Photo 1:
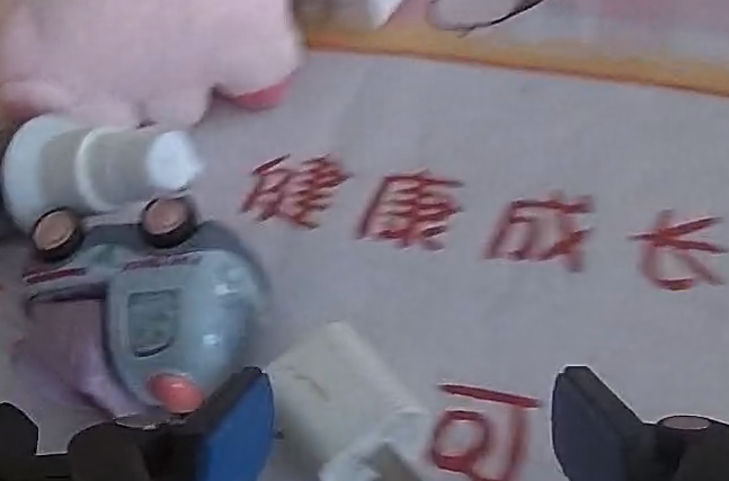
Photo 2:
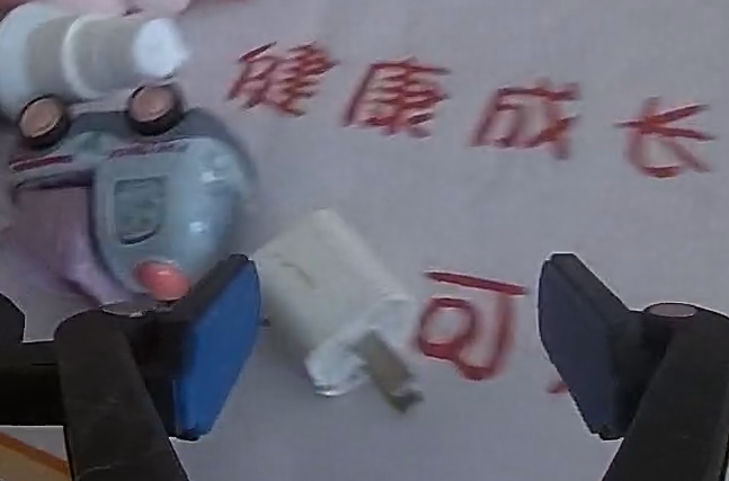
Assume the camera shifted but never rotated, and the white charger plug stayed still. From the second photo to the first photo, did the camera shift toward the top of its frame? yes
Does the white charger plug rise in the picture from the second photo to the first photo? no
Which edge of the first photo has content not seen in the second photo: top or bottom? top
